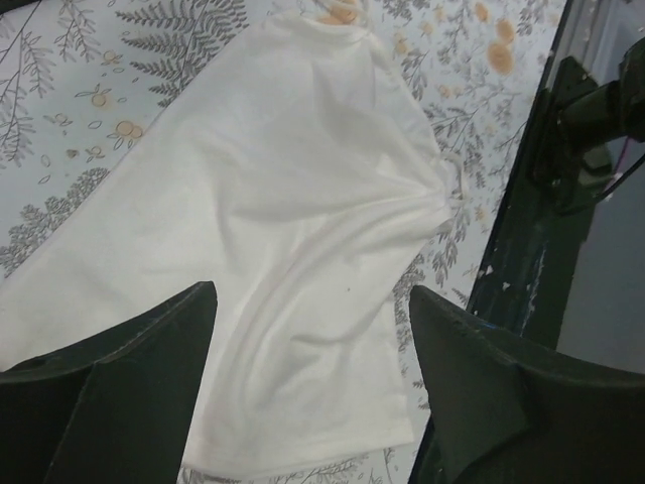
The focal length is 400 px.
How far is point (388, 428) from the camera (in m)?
0.319
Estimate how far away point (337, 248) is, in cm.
30.4
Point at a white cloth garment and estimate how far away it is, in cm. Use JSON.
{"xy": [289, 184], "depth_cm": 30.6}
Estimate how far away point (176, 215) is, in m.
0.273
